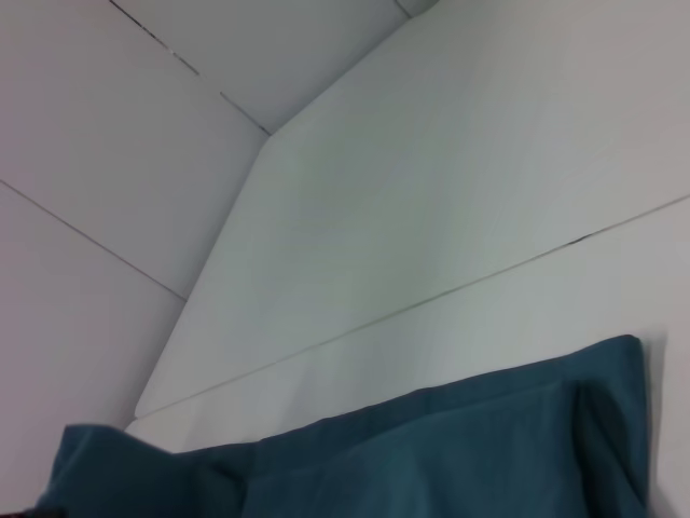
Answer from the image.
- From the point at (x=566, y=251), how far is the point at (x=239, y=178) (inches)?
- 32.8 in
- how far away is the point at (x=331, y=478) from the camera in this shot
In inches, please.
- 18.0 in
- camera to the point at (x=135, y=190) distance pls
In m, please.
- 1.032 m
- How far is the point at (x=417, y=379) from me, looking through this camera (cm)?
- 46.0 cm
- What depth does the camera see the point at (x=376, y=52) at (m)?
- 0.991 m
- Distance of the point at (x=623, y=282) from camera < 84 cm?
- Yep
